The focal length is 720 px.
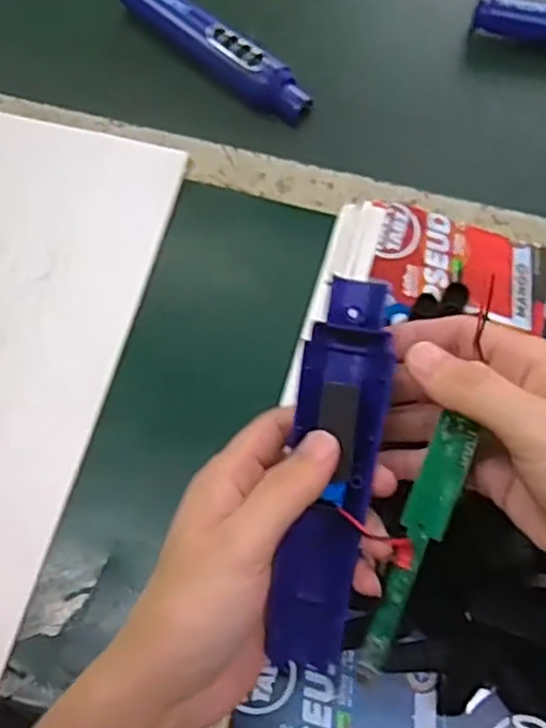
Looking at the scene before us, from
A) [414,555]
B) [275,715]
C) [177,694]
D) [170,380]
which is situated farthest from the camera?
[170,380]

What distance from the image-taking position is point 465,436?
315 mm

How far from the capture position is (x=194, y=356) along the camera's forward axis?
46.7 cm

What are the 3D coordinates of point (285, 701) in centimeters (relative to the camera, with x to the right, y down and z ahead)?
(0.6, 17.5, 36.3)

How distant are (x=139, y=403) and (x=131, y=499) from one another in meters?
0.060

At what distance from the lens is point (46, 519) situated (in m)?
0.415

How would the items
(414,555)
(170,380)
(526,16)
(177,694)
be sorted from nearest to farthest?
(177,694) < (414,555) < (170,380) < (526,16)

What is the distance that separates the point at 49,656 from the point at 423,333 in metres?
0.260

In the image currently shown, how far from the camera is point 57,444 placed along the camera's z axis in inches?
16.97

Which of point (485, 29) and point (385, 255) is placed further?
point (485, 29)

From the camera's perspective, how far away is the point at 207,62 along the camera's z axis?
21.73 inches

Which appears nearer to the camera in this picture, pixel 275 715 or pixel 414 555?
pixel 414 555

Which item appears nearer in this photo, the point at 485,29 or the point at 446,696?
the point at 446,696

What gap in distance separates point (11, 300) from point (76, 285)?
4.3 cm

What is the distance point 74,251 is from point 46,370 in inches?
3.52

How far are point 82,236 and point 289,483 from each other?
28.7 centimetres

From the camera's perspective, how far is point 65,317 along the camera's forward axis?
0.469 meters

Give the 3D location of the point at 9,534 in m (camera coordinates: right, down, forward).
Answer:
(-0.152, 0.099, 0.411)

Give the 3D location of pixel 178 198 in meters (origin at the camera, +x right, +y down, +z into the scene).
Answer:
(-0.065, -0.113, 0.509)

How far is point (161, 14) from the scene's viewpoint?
563 mm

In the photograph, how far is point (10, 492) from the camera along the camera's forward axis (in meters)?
0.422

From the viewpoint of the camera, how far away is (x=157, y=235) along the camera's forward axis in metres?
0.496

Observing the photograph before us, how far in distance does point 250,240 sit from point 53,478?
205 mm
